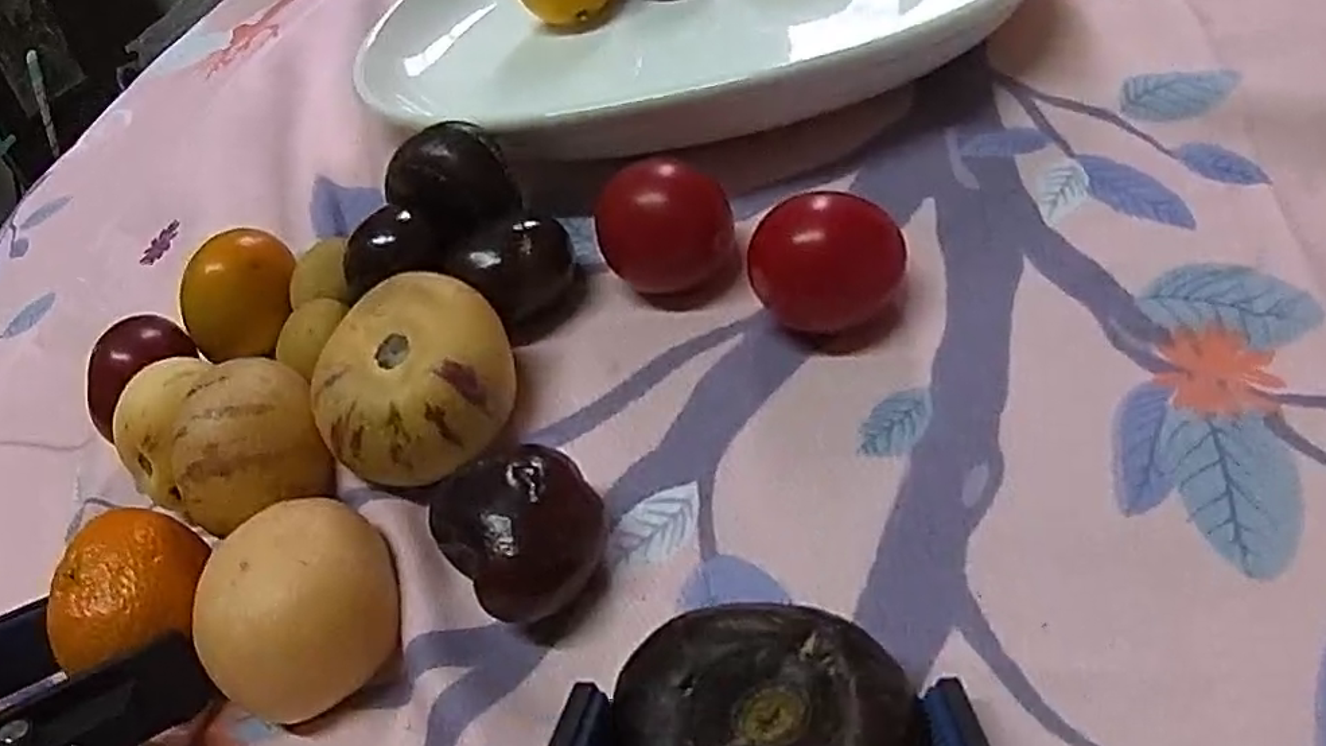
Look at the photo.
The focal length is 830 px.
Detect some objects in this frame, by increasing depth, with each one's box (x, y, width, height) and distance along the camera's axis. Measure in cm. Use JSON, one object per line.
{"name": "pale yellow round fruit", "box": [193, 498, 207, 228], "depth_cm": 12.9}
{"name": "pale yellow round fruit", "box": [170, 358, 165, 178], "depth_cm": 14.4}
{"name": "pale yellow round fruit", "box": [311, 272, 206, 214], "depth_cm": 15.1}
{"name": "red tomato", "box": [747, 191, 160, 144], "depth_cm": 15.8}
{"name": "pale yellow round fruit", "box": [112, 358, 102, 155], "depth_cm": 16.0}
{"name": "red tomato", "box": [594, 158, 141, 138], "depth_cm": 17.3}
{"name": "pale yellow round fruit", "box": [275, 298, 72, 83], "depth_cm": 17.9}
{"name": "pale yellow round fruit", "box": [289, 237, 60, 74], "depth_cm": 19.5}

